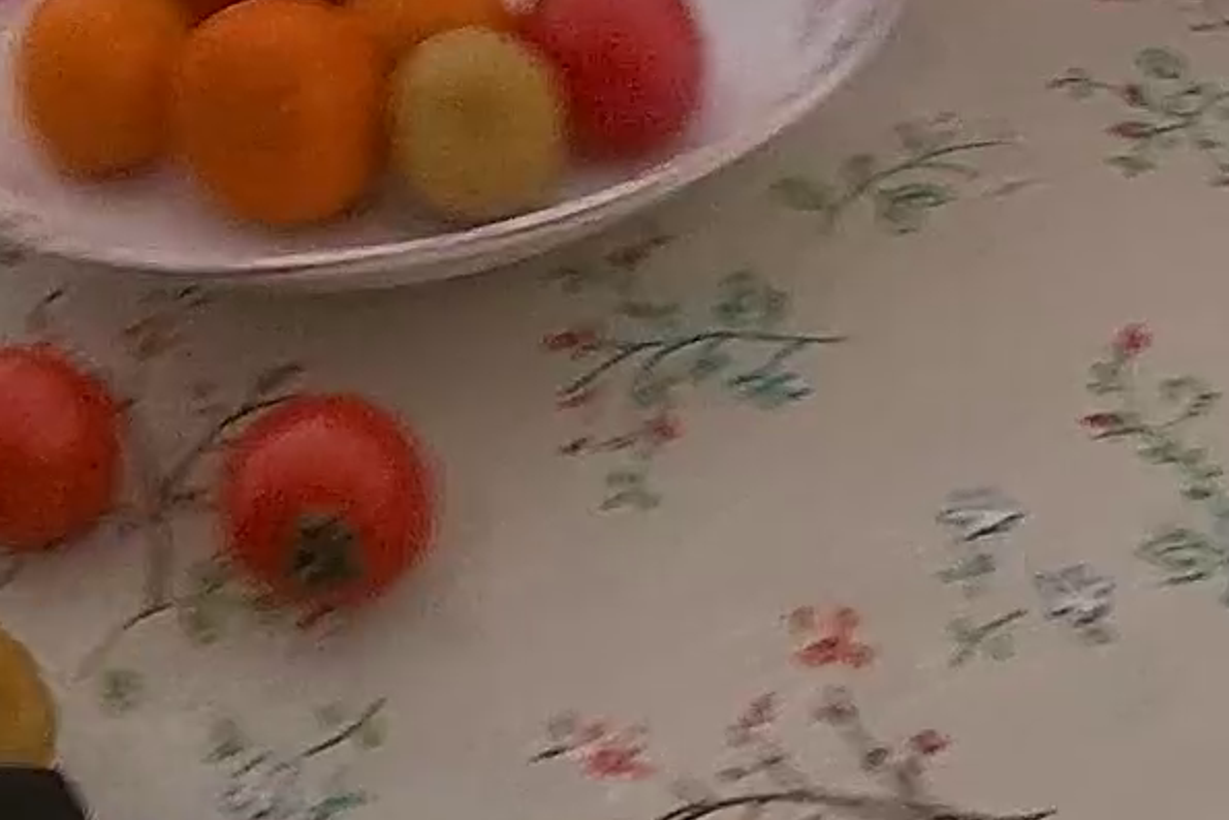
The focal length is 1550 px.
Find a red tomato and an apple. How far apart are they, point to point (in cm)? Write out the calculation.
Red tomato: at (327, 500), depth ≈ 19.1 cm
Apple: at (614, 25), depth ≈ 22.6 cm
Offset in the image plane ≈ 8.5 cm
Depth offset = 22.6 - 19.1 = 3.5 cm
Total distance = √(offset in the image plane² + depth offset²) = √(8.5² + 3.5²) = 9.2 cm
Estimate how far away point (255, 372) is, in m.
0.23
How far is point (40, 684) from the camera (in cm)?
18.6
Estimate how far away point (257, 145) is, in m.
0.22
